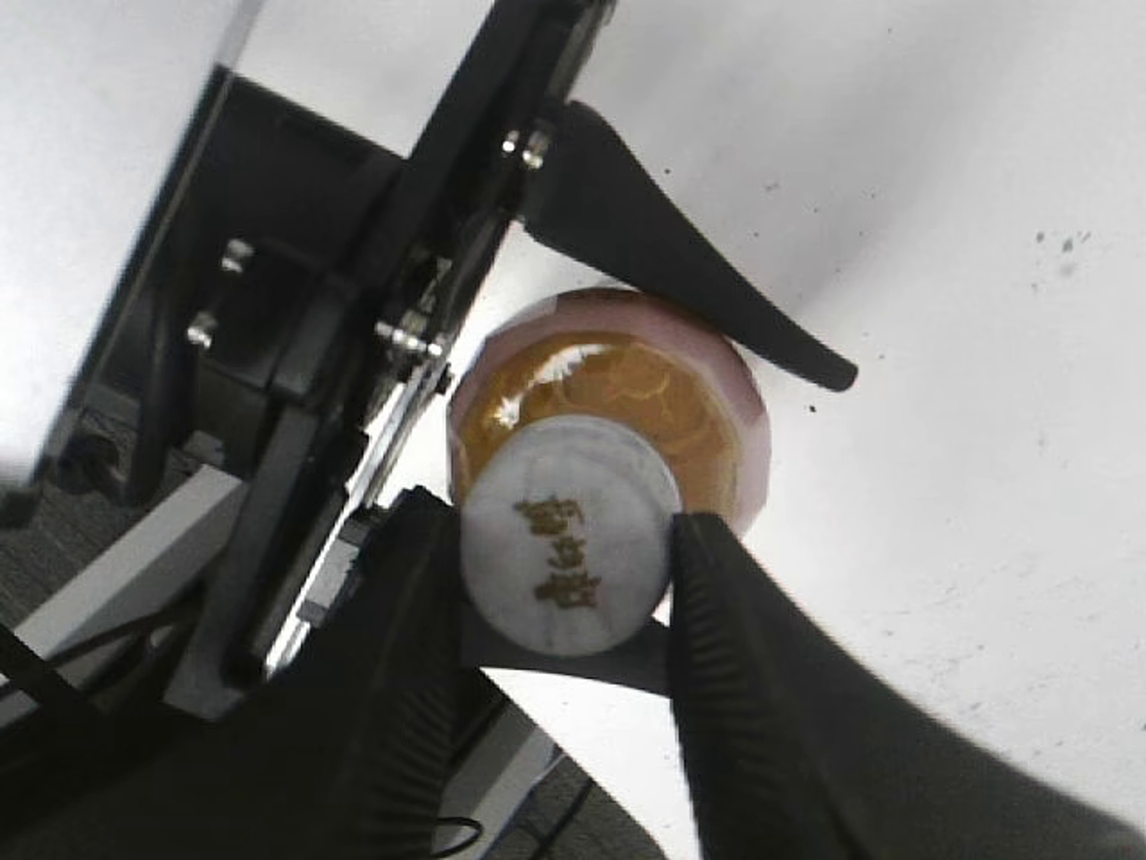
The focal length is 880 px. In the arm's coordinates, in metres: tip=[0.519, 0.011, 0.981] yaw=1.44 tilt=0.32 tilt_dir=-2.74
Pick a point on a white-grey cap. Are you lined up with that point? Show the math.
White-grey cap: pixel (564, 545)
Going straight down, the gripper lands at: (568, 581)
Gap right in the picture ≈ 0.002 m
Gap up in the picture ≈ 0.010 m
Picture right, in the arm's axes = (cos(yaw), sin(yaw)) = (cos(1.44), sin(1.44)) = (0.130, 0.991)
Picture up, in the arm's axes = (-sin(yaw), cos(yaw)) = (-0.991, 0.130)
Move = gap right × picture right + gap up × picture up = 0.002 × (0.130, 0.991) + 0.010 × (-0.991, 0.130) = (-0.010, 0.003) m
Target = tip + move = (0.519, 0.011) + (-0.010, 0.003) = (0.509, 0.014) m
Distance to move = √((-0.010)² + 0.003²) = 0.010 m
Lined up (within 0.02 m)? 0.010 < 0.02, so yes
